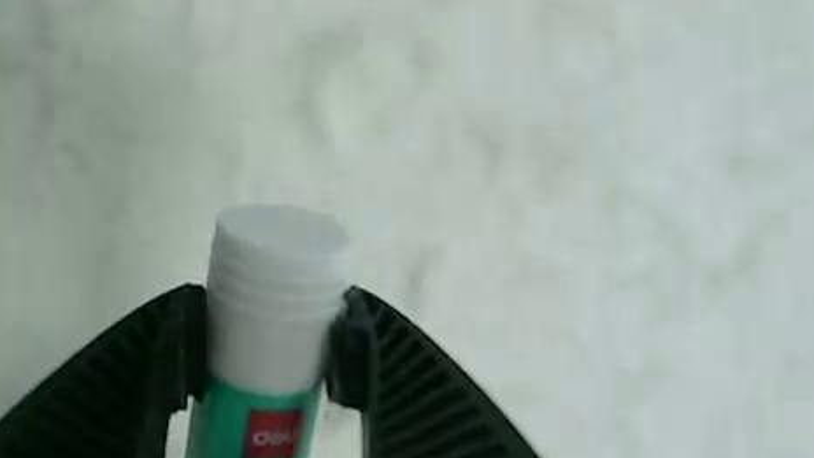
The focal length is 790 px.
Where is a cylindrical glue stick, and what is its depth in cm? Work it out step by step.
Position in the image: (281, 257)
Edges: (194, 413), (312, 429)
Size in pixels = √((312 - 194)² + (429 - 413)²) = 119 px
Actual size ≈ 2.0 cm
Distance from the camera = focal length × actual size / size in pixels = 790 × 2.0 / 119 = 13.3 cm
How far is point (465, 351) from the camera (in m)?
0.220
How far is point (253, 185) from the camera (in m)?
0.228
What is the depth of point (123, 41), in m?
0.232
